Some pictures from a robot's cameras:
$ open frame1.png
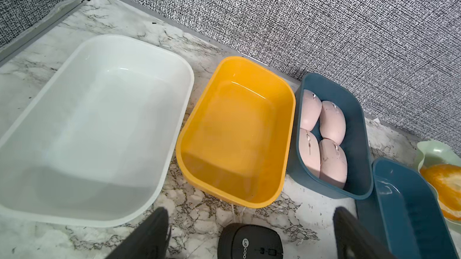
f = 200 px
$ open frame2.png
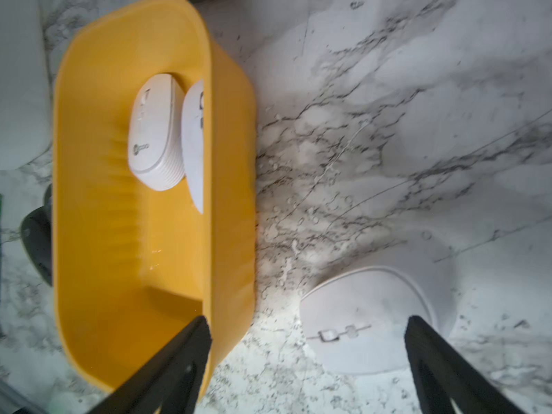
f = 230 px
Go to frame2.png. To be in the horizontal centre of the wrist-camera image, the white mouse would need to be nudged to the right.
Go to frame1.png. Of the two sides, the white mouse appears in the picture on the right.
